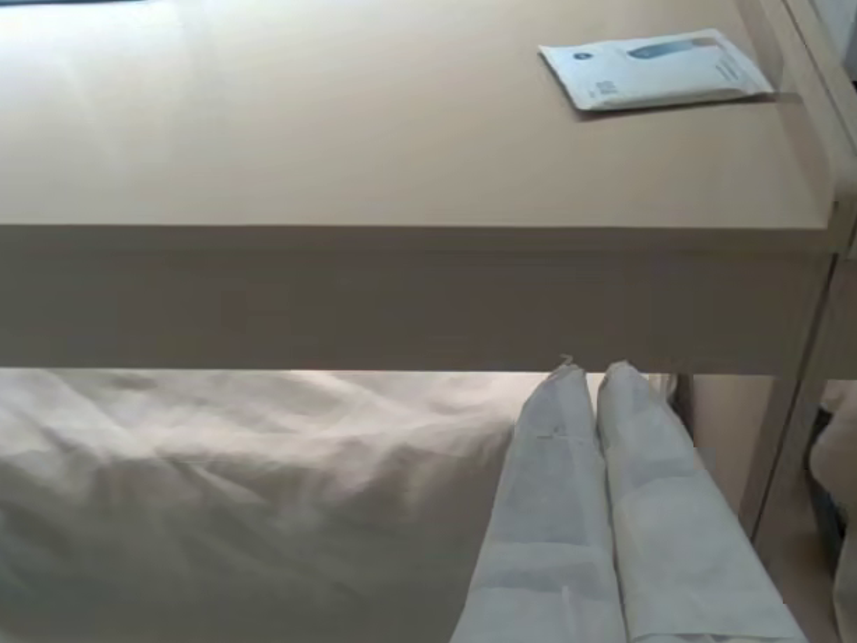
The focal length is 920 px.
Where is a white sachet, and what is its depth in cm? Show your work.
Pixel: (666, 70)
Opposite edges: (559, 80), (754, 61)
Apparent size = sqrt((754 - 559)^2 + (80 - 61)^2) = 196 px
Real size: about 12.2 cm
Distance from the camera = focal length * real size / apparent size = 920 * 12.2 / 196 = 57.3 cm
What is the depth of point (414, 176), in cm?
48.2
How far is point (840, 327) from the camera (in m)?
0.50
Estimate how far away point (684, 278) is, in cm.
47.0
